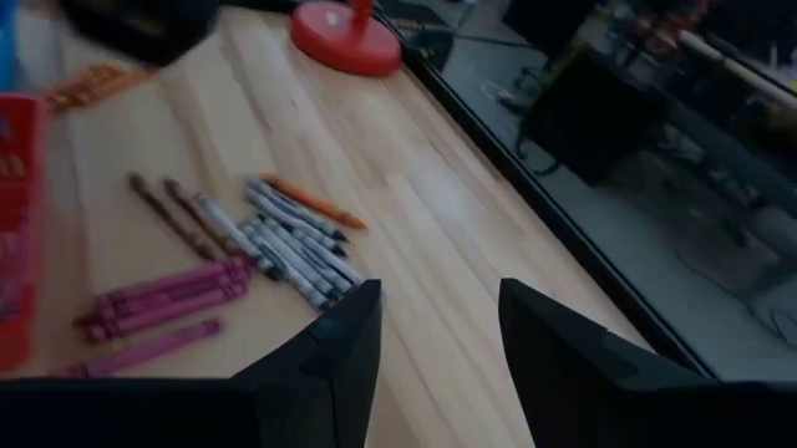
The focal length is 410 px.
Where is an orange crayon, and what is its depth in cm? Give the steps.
Location: (328, 209)
Edge pixels: (263, 175), (363, 228)
Apparent size = sqrt((363 - 263)^2 + (228 - 175)^2) = 113 px
True size: about 9.2 cm
Depth = focal length * true size / apparent size = 410 * 9.2 / 113 = 33.4 cm
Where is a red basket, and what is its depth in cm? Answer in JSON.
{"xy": [23, 110], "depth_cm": 22.5}
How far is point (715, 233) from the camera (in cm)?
254.0
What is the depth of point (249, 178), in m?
0.323
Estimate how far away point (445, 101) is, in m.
0.525
